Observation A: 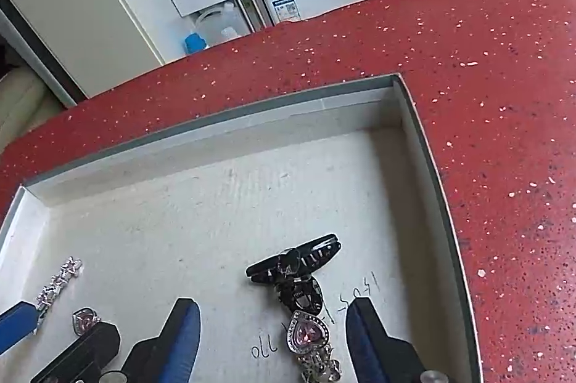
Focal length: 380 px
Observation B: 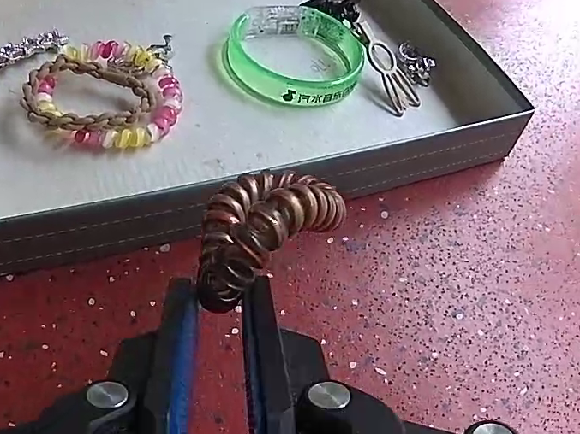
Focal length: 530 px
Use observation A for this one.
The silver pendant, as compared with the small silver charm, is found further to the right in the image.
